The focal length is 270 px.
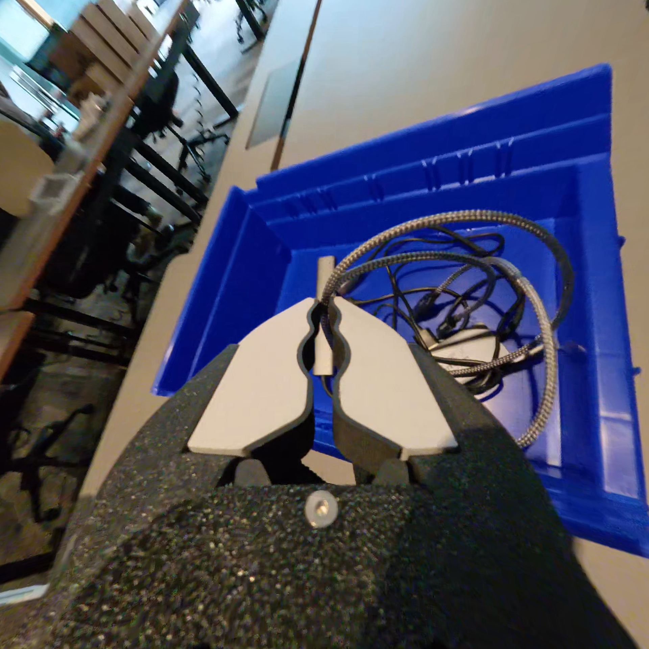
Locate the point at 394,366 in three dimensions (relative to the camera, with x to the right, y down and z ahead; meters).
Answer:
(0.023, 0.014, 0.088)

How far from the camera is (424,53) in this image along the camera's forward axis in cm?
41.3

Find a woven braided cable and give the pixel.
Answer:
[368, 268]

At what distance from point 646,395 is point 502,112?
0.190m

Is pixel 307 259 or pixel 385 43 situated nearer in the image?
pixel 307 259

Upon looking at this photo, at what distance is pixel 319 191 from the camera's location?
0.249 m

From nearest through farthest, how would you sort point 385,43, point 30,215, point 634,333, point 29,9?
point 634,333 → point 385,43 → point 30,215 → point 29,9

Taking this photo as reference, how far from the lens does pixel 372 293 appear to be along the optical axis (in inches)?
10.69

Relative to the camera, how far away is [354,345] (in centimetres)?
9.6

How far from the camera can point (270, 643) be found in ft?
0.120

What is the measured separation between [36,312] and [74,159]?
848 mm

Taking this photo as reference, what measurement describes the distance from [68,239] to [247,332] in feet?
5.056

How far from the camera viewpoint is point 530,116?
0.534 feet

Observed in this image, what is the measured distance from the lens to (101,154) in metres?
1.325

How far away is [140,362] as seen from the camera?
16.80 inches

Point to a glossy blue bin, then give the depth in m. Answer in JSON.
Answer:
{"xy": [245, 267], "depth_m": 0.289}

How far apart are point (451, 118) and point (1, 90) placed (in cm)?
296.4

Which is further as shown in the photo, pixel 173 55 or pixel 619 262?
pixel 173 55

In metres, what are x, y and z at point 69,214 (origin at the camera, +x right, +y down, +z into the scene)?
(-1.131, -0.486, 1.207)
